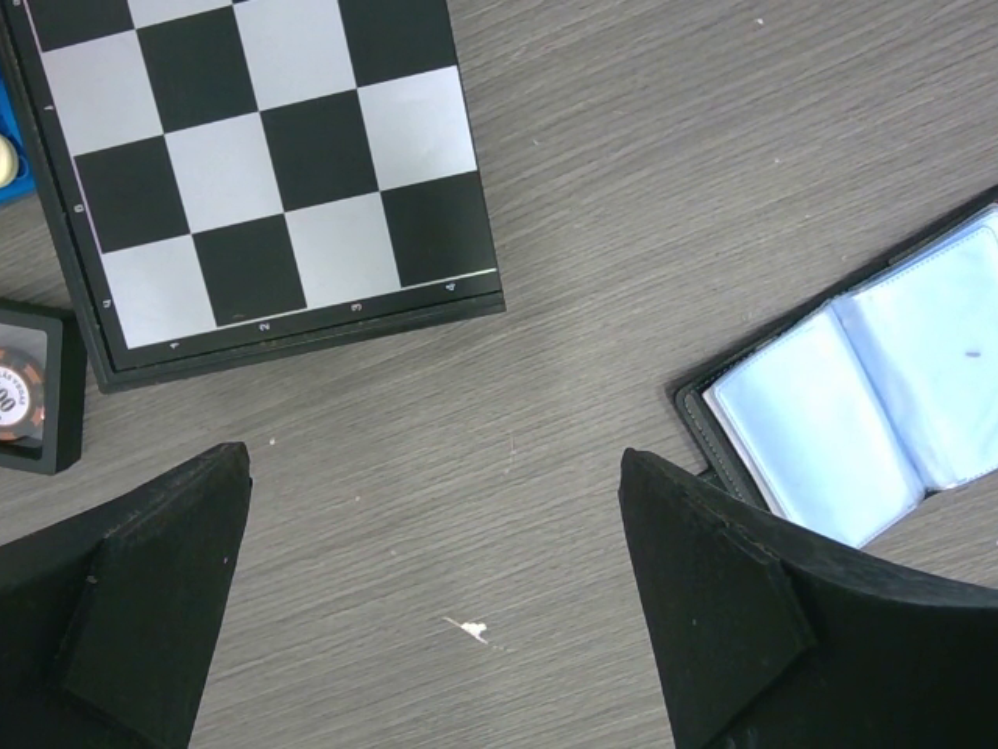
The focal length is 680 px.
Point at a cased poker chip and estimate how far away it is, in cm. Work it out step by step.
Position in the image: (0, 375)
Edges: (0, 348), (0, 440)
Size in pixels = 440 − 348 = 92 px
Actual size ≈ 4.1 cm
Distance from the camera = focal length × actual size ÷ size in pixels = 680 × 4.1 ÷ 92 = 30.3 cm
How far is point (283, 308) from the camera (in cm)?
25.1
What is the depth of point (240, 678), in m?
0.326
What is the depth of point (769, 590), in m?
0.082
